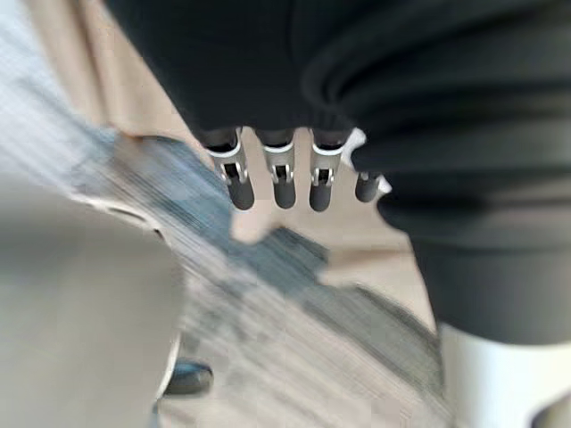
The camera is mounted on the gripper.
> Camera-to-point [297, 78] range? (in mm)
69 mm
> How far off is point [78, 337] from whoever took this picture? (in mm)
116 mm
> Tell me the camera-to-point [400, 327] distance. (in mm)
630 mm
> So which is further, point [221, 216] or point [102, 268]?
point [221, 216]
